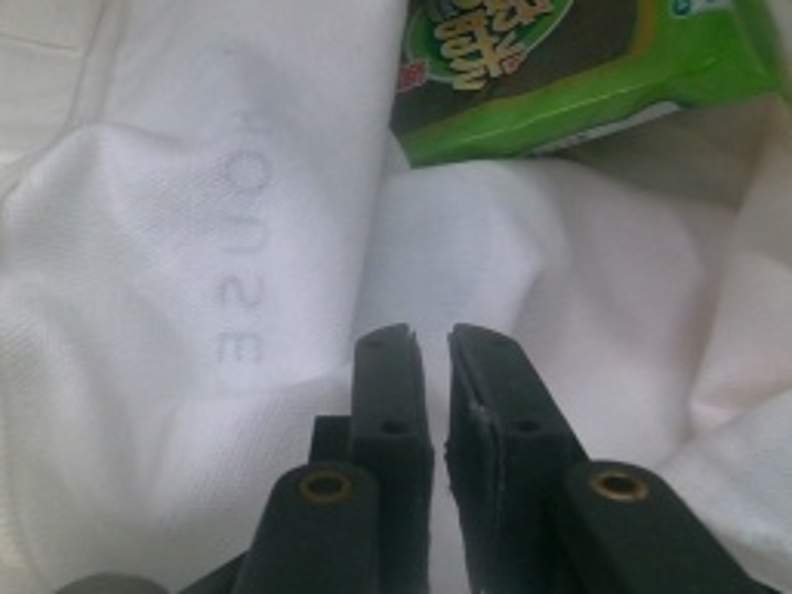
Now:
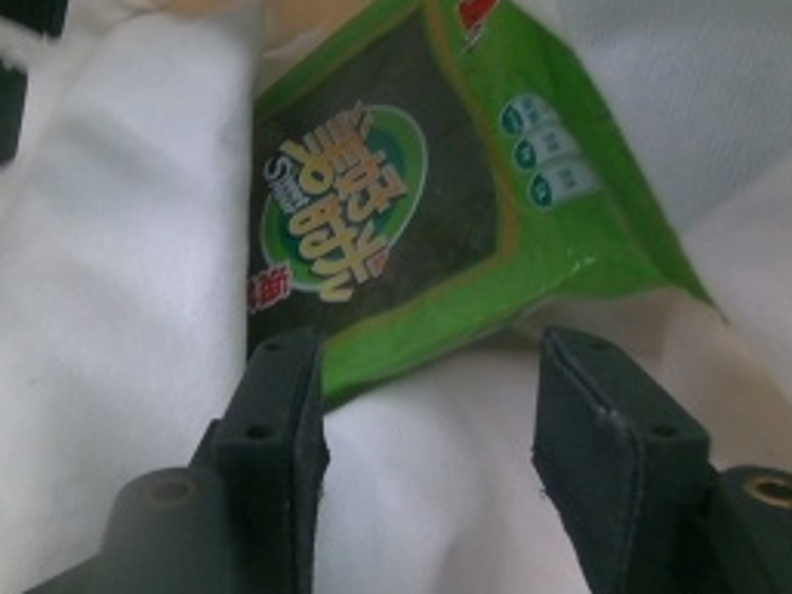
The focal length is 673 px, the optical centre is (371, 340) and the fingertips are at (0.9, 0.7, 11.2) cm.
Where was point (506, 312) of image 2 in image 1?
[631, 95]
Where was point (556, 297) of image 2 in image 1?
[675, 91]
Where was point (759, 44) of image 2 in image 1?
out of view
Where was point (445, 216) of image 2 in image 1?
[584, 30]
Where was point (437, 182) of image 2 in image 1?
[583, 3]
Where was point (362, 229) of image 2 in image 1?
[503, 37]
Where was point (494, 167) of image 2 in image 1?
out of view
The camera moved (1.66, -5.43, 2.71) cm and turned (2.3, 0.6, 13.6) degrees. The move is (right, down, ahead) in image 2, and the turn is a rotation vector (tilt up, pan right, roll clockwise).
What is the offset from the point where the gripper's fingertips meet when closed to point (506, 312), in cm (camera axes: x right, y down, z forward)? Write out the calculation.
Same point in image 1: (631, 95)
Lens distortion: small
Without the rotation = (631, 95) rotated by (-2.3, -0.6, -13.6) degrees = (559, 74)
Disparity in y = 74 - 312 = -238 px
Pixels from centre = 74 - 340 = -266 px
Depth = (focal length * move down - pixels from centre * move ahead) / disparity = (673 * (-5.43) - (-266) * 2.71) / (-238) = (-3654.39 - (-720.86)) / (-238) = -2933.53 / (-238) = 12.3 cm
Right of the camera = (x - centre x) * depth / focal length = (506 - 371) * 12.3 / 673 = 2.5 cm
Down from the camera = (y - centre y) * depth / focal length = (312 - 340) * 12.3 / 673 = -0.5 cm
From the fingertips = (right, down, depth) - fingertips = (2.5, -0.5, 12.3) - (0.9, 0.7, 11.2) = (1.6, -1.2, 1.1) cm
Between the fingers? maybe
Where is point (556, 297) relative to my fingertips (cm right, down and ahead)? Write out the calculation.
Same point in image 1: (675, 91)
Lens distortion: small
Without the rotation = (675, 91) rotated by (-2.3, -0.6, -13.6) degrees = (599, 60)
Disparity in y = 60 - 297 = -237 px
Pixels from centre = 60 - 340 = -280 px
Depth = (focal length * move down - pixels from centre * move ahead) / disparity = (673 * (-5.43) - (-280) * 2.71) / (-237) = (-3654.39 - (-758.8)) / (-237) = -2895.59 / (-237) = 12.2 cm
Right of the camera = (x - centre x) * depth / focal length = (556 - 371) * 12.2 / 673 = 3.4 cm
Down from the camera = (y - centre y) * depth / focal length = (297 - 340) * 12.2 / 673 = -0.8 cm
From the fingertips = (right, down, depth) - fingertips = (3.4, -0.8, 12.2) - (0.9, 0.7, 11.2) = (2.5, -1.5, 1.0) cm
Between the fingers? maybe
